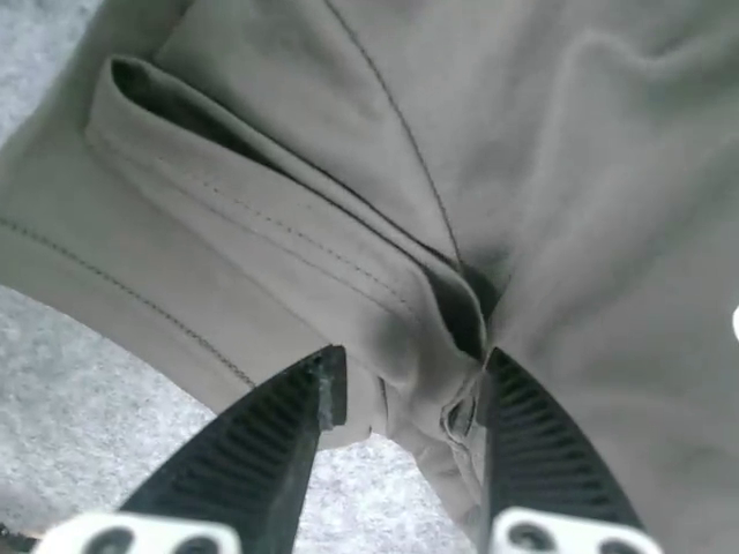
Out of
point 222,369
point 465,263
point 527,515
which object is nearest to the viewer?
point 527,515

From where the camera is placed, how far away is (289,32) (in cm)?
10.4

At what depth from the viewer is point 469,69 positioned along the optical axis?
4.14 inches

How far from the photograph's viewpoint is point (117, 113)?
0.369 ft

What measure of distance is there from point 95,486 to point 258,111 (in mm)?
171

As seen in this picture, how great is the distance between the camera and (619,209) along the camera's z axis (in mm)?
118

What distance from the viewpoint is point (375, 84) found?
0.350ft

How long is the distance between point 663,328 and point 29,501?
0.243 m

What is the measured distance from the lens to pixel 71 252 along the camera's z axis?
0.137 m

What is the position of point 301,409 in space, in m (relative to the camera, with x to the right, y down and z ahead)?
(-0.016, 0.027, 0.106)

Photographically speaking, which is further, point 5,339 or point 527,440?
point 5,339

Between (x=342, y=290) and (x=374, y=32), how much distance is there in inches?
2.32

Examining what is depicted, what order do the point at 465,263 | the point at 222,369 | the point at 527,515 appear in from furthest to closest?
the point at 222,369 > the point at 465,263 > the point at 527,515

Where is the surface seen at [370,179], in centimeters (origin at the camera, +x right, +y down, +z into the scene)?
(-0.3, -2.2, 11.8)

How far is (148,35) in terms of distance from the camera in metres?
0.108

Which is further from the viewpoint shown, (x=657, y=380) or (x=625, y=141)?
(x=657, y=380)

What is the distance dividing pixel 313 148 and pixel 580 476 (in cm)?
8.3

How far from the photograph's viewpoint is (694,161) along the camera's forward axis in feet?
0.365

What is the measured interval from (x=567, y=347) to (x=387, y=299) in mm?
50

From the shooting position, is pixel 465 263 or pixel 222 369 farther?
pixel 222 369

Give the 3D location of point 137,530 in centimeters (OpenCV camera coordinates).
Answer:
(-3.3, 3.4, 7.1)

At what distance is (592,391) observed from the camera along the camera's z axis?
145 mm

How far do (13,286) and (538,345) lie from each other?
14.4 centimetres
